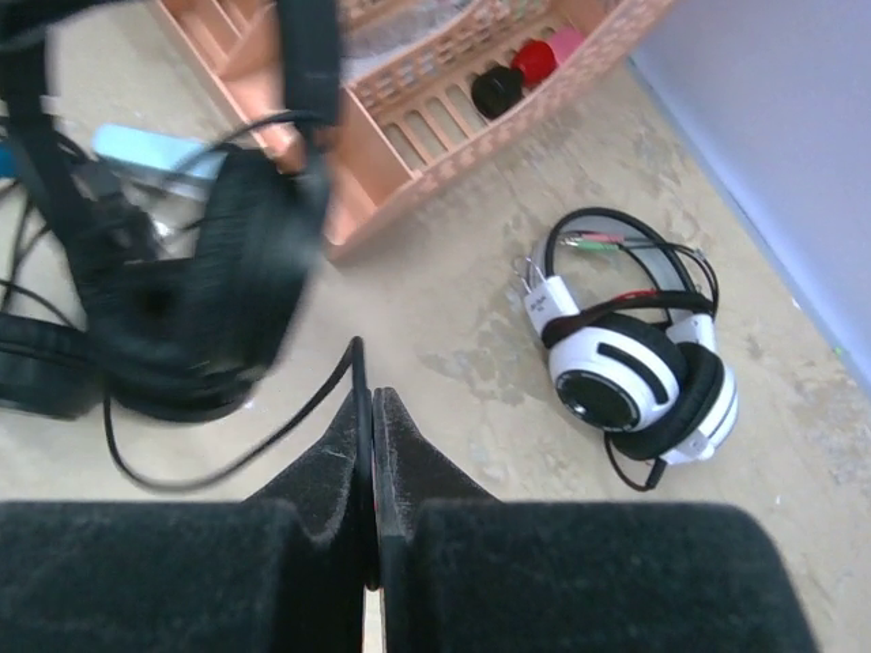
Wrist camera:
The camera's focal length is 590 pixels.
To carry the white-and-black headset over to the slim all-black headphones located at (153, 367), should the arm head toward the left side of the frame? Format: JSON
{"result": "yes"}
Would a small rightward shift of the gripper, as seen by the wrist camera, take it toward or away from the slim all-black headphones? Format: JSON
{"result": "away from"}
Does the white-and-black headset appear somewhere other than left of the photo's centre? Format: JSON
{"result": "yes"}
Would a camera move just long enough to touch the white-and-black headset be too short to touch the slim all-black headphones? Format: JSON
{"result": "no"}
